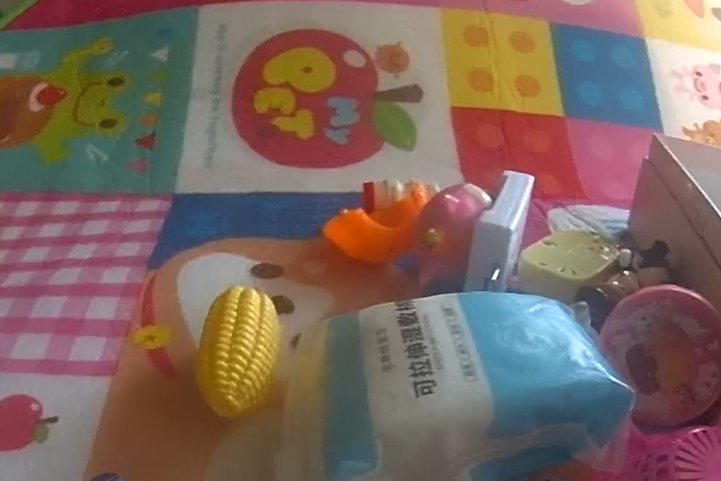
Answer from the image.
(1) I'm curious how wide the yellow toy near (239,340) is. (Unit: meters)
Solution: It measures about 0.030 m.
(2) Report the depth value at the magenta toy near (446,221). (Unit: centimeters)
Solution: Maybe 28.9 cm.
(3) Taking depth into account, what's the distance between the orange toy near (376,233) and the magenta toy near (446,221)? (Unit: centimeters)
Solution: Best guess: 4.1 cm.
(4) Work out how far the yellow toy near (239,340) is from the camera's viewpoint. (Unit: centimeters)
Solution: Approximately 23.6 cm.
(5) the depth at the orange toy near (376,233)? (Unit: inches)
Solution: Roughly 12.4 in.
